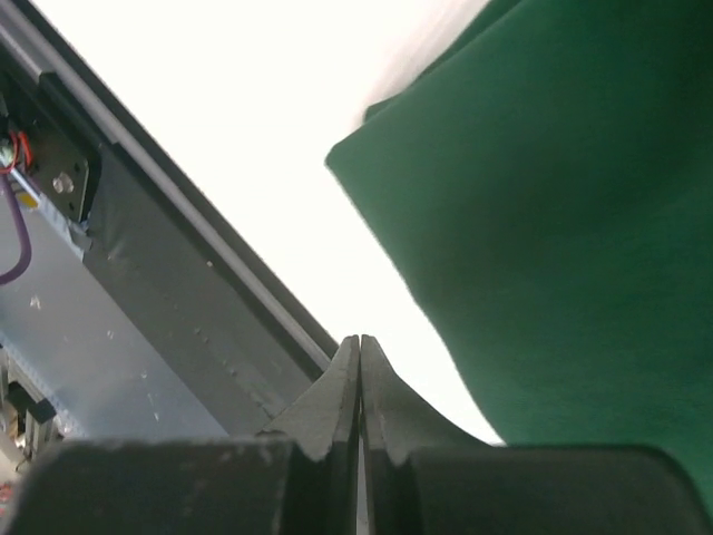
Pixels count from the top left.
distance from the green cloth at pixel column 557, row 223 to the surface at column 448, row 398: 0.12 m
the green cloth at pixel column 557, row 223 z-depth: 0.13 m
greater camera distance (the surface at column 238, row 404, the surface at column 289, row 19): the surface at column 238, row 404
